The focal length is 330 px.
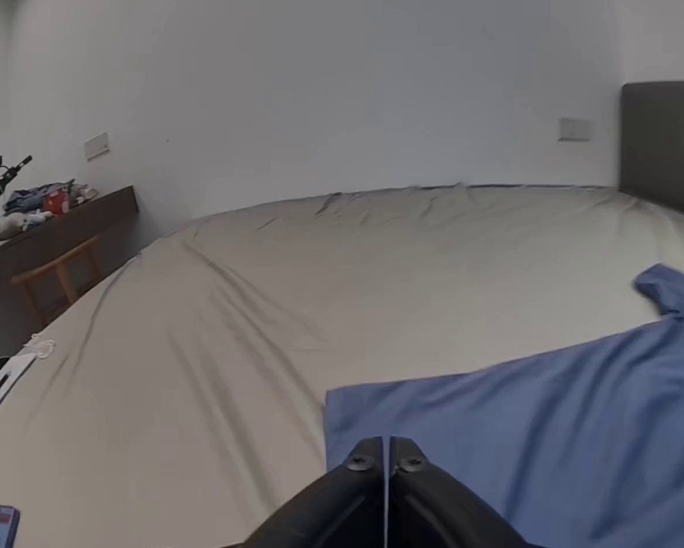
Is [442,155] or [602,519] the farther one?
[442,155]

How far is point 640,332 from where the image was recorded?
294 millimetres

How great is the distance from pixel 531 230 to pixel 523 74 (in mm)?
814

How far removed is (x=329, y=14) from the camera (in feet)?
3.330

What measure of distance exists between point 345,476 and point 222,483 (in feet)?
0.762

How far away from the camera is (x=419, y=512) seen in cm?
6.4

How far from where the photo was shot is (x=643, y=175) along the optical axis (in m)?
0.929

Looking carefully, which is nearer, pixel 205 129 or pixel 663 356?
pixel 663 356

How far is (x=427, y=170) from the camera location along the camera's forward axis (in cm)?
123.5

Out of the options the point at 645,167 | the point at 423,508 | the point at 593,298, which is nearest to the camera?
the point at 423,508

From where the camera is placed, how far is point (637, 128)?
35.50 inches

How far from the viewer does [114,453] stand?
27.7 centimetres

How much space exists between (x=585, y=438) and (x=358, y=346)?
0.899 feet

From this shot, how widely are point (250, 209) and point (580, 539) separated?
1.354 m

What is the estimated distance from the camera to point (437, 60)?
1056 millimetres

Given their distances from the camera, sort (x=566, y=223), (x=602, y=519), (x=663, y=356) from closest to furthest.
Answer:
1. (x=602, y=519)
2. (x=663, y=356)
3. (x=566, y=223)

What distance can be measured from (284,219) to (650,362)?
3.310 ft

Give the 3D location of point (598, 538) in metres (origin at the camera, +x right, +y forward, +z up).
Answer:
(0.160, 0.120, -0.171)

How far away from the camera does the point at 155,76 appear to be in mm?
1136

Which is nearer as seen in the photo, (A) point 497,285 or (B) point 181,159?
(A) point 497,285

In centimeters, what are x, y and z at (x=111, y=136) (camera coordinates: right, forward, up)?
(-110.1, 125.0, 65.4)

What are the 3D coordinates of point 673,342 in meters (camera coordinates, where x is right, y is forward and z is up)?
(0.402, 0.258, -0.078)

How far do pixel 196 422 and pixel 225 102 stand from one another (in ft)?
4.109
